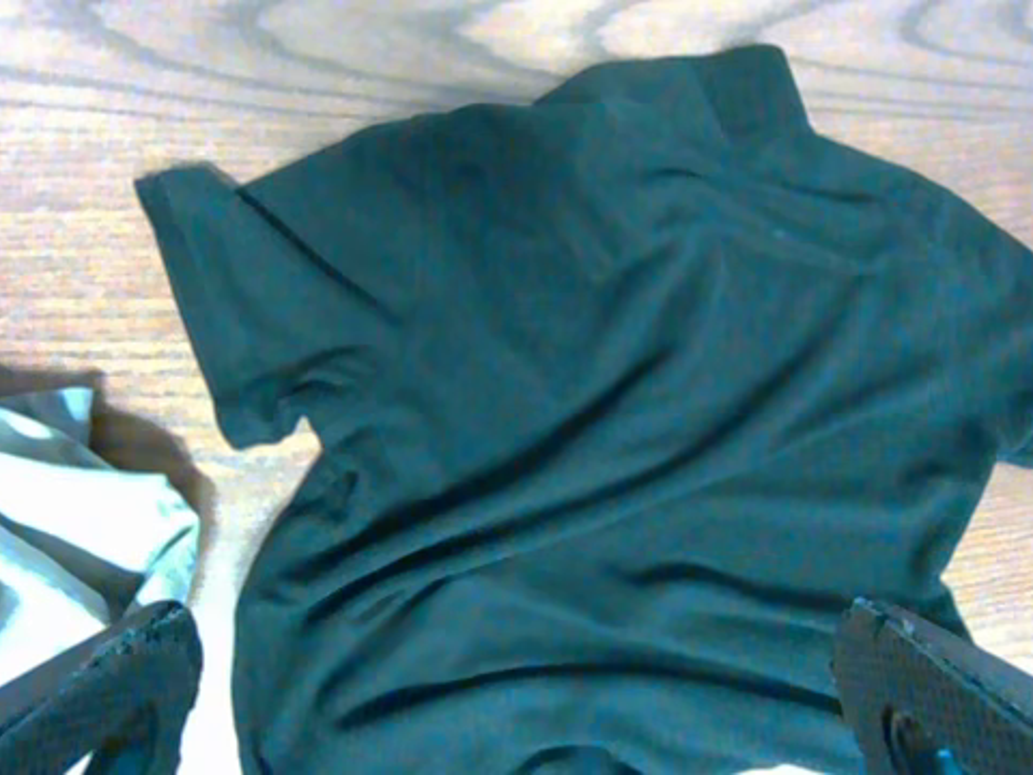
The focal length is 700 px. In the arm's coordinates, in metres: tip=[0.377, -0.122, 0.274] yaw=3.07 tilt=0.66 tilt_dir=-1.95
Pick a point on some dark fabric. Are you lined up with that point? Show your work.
Dark fabric: pixel (666, 351)
Where the gripper would land if lowered vertically: (392, 541)
Gap right in the image ≈ 0.155 m
Gap up in the image ≈ 0.109 m
Image right, in the arm's axes = (cos(yaw), sin(yaw)) = (cos(3.07), sin(3.07)) = (-0.997, 0.072)
Image up, in the arm's axes = (-sin(yaw), cos(yaw)) = (-0.072, -0.997)
Move = gap right · image right + gap up · image up = 0.155 · (-0.997, 0.072) + 0.109 · (-0.072, -0.997) = (-0.162, -0.098) m
Goal = tip + move = (0.377, -0.122) + (-0.162, -0.098) = (0.215, -0.220) m
Length of the move = √((-0.162)² + (-0.098)²) = 0.189 m
Lined up (within 0.02 m)? 0.189 ≥ 0.02, so no
